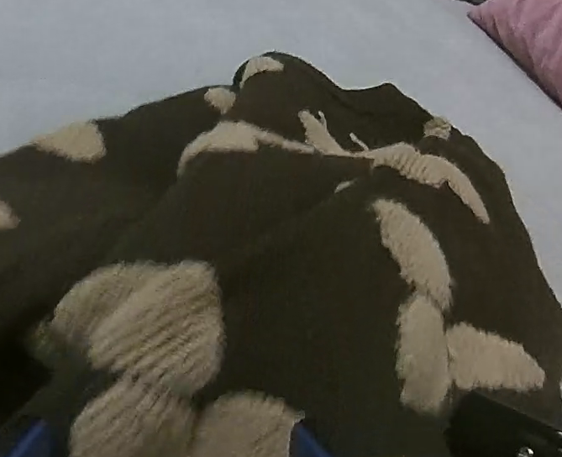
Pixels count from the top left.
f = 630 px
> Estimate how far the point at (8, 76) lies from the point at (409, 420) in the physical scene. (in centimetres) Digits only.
33.2
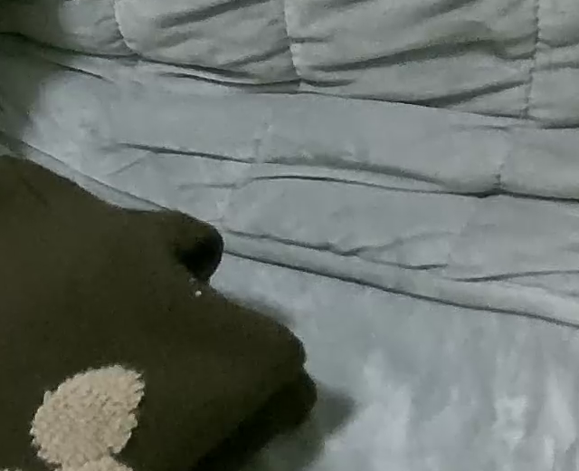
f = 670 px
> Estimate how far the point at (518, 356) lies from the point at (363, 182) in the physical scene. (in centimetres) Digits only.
12.5
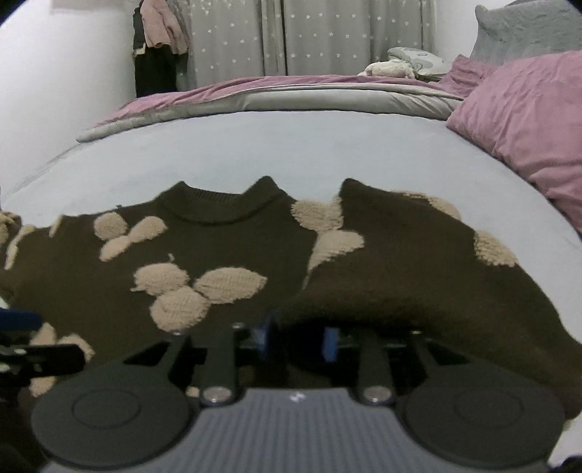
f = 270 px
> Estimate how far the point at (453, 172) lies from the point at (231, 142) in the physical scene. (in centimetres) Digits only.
43.9
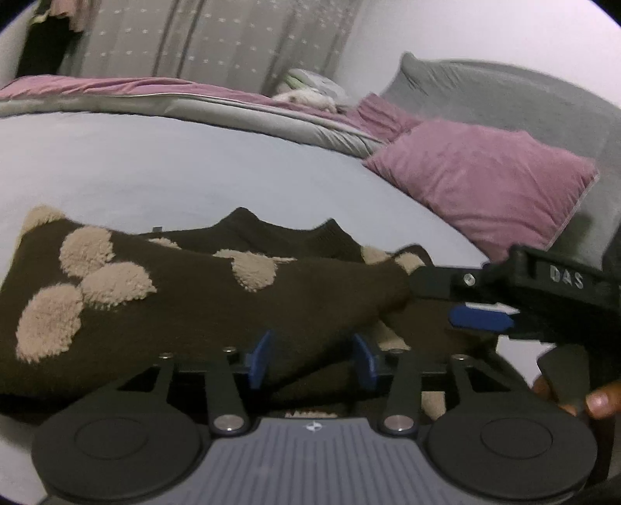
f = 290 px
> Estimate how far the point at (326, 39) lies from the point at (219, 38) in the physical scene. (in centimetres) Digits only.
90.7
